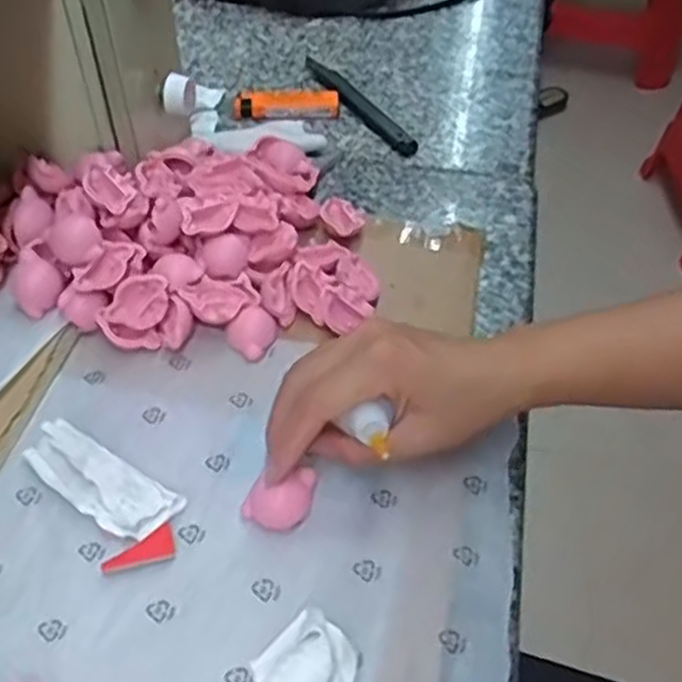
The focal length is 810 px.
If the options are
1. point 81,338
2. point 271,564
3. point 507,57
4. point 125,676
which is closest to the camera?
point 125,676

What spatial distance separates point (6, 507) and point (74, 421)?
5.4 centimetres

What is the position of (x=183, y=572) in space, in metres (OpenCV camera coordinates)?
(-0.070, 0.104, 0.360)

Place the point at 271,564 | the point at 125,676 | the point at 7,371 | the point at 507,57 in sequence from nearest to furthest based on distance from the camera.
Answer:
1. the point at 125,676
2. the point at 271,564
3. the point at 7,371
4. the point at 507,57

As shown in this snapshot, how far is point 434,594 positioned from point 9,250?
301mm

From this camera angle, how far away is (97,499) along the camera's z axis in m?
0.38

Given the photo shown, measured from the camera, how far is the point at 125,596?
1.155 ft

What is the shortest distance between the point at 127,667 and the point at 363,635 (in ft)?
0.33

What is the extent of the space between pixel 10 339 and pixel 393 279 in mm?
222

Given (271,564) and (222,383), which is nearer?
(271,564)

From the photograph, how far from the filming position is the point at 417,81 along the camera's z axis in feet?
2.19

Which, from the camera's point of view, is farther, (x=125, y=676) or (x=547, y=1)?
(x=547, y=1)

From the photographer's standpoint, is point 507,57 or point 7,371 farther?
point 507,57

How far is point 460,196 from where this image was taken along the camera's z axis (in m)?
0.56

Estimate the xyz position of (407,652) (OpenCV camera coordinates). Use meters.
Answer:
(0.028, 0.131, 0.343)

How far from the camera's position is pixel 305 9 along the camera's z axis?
749 mm

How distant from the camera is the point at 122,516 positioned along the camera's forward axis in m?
0.38

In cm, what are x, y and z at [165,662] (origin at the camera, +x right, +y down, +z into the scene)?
(-7.3, 13.4, 33.5)

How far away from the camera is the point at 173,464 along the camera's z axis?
1.303 feet

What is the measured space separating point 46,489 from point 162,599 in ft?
0.28

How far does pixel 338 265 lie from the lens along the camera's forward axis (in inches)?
18.55

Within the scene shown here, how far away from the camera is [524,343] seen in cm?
38.6

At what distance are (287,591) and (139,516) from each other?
78 mm
